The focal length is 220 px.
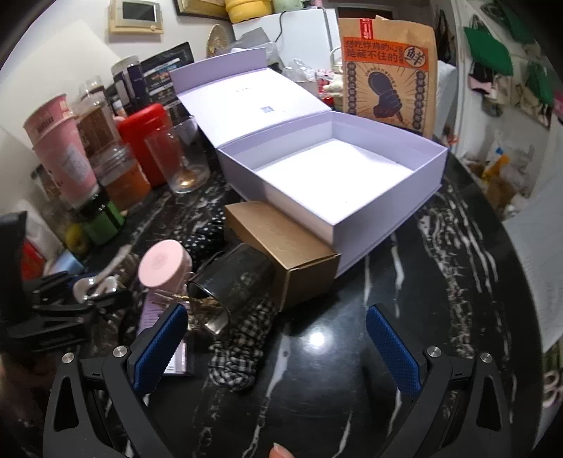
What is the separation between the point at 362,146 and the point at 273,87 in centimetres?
20.8

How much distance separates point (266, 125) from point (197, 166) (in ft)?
0.403

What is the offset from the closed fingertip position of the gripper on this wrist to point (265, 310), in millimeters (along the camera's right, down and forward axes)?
(-9, 11, 13)

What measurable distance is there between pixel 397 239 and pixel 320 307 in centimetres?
10.2

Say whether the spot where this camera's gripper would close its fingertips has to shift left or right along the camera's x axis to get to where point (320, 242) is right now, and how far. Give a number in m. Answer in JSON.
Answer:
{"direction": "right", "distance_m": 0.029}

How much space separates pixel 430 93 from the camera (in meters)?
0.198

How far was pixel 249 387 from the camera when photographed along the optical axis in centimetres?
12.3

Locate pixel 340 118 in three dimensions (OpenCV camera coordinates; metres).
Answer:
(0.111, -0.213, 0.323)

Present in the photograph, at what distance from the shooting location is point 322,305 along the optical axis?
158 millimetres

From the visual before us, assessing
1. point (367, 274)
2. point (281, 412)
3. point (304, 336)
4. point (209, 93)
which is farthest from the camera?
point (209, 93)

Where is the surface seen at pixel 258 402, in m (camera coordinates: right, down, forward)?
(-0.013, 0.108, 0.115)

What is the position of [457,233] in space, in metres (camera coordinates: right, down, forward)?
(0.195, -0.007, 0.174)

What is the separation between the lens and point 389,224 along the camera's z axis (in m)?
0.180

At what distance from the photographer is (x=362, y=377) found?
11.5cm

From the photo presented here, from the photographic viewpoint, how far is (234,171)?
0.843 feet

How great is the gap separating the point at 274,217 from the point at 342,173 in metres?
0.153

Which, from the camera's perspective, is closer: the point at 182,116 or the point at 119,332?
the point at 119,332

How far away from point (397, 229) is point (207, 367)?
0.213 meters

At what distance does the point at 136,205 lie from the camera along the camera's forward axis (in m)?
0.313

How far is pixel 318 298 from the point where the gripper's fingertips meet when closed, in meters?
0.047

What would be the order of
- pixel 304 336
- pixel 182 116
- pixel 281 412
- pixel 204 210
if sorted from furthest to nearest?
pixel 182 116 > pixel 204 210 > pixel 304 336 > pixel 281 412

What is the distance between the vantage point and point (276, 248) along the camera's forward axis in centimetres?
13.6

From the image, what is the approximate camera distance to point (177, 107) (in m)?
0.367

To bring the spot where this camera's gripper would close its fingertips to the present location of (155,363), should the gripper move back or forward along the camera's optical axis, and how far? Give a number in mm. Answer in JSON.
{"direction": "back", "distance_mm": 60}

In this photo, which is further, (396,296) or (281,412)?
(396,296)

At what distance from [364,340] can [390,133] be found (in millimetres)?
281

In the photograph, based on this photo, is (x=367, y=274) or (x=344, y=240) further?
(x=367, y=274)
